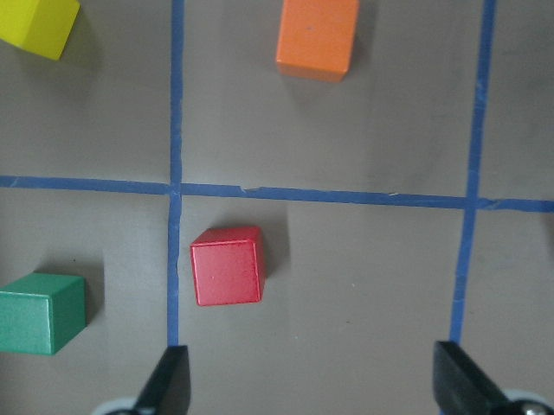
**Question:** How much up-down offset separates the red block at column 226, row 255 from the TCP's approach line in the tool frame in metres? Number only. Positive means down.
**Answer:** -0.008

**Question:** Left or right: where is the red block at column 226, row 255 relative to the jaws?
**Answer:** left

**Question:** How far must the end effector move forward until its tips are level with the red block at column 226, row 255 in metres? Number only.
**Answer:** 0.135

